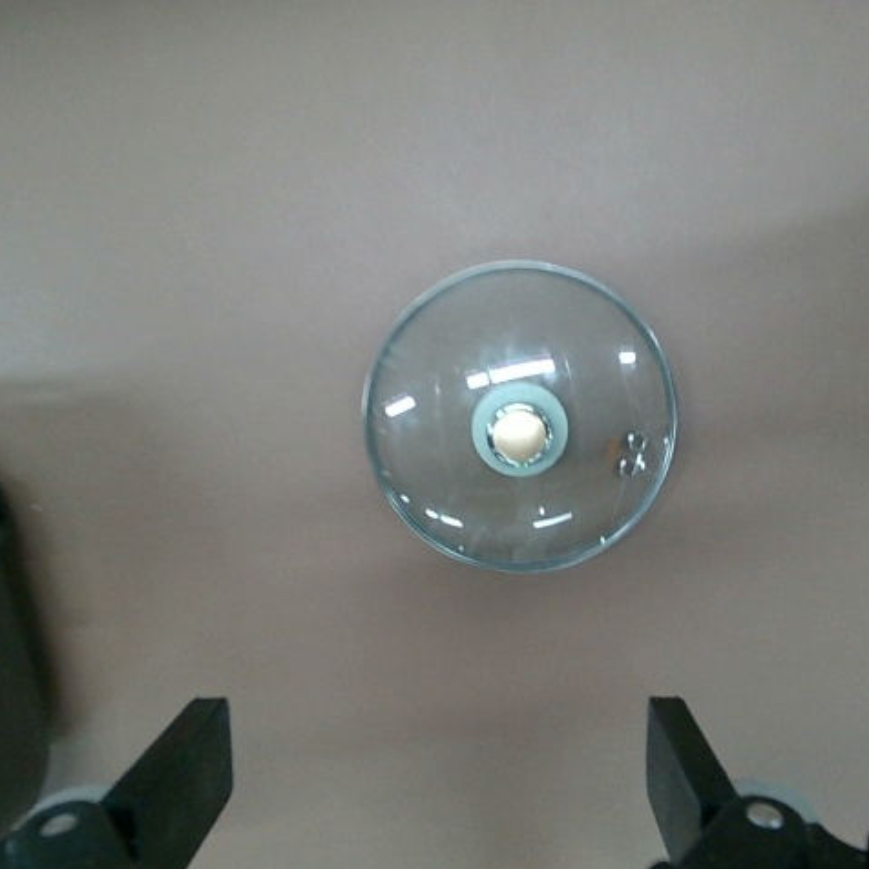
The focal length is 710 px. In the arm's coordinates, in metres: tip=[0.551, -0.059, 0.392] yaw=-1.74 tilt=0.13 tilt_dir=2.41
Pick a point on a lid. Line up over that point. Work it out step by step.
Lid: pixel (519, 400)
Where the gripper would land: (505, 439)
Offset right in the picture ~ 0.009 m
Offset up in the picture ~ 0.024 m
Picture right, in the arm's axes = (cos(yaw), sin(yaw)) = (cos(-1.74), sin(-1.74)) = (-0.168, -0.986)
Picture up, in the arm's axes = (-sin(yaw), cos(yaw)) = (0.986, -0.168)
Move = offset right * picture right + offset up * picture up = 0.009 * (-0.168, -0.986) + 0.024 * (0.986, -0.168) = (0.022, -0.013) m
New position = tip + move = (0.551, -0.059) + (0.022, -0.013) = (0.573, -0.072) m
Length of the move = sqrt(0.022**2 + (-0.013)**2) = 0.026 m
Lined up before moving (within 0.02 m)? 0.026 >= 0.02, so no
